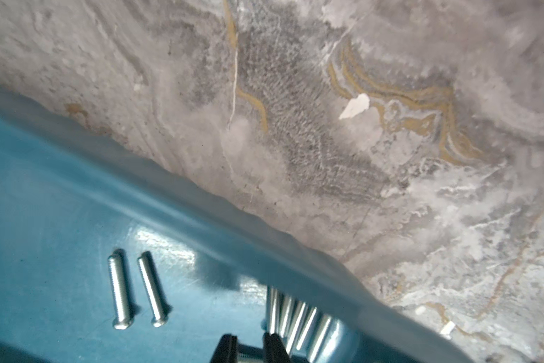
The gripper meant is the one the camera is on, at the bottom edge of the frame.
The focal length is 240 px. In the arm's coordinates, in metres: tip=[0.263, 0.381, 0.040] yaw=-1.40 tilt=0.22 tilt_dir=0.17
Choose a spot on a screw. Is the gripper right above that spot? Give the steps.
Screw: pixel (146, 259)
Spot straight below the gripper: (255, 306)
Offset right in the image: about -0.052 m
Offset up in the image: about 0.024 m
Image right, in the arm's axes = (cos(yaw), sin(yaw)) = (cos(-1.40), sin(-1.40)) = (0.170, -0.985)
Image up, in the arm's axes = (-sin(yaw), cos(yaw)) = (0.985, 0.170)
Move = offset right * image right + offset up * image up = -0.052 * (0.170, -0.985) + 0.024 * (0.985, 0.170) = (0.015, 0.055) m
Target = tip + move = (0.263, 0.381) + (0.015, 0.055) = (0.278, 0.436) m
Length of the move = sqrt(0.015^2 + 0.055^2) = 0.057 m
Lined up (within 0.02 m)? 0.057 >= 0.02, so no
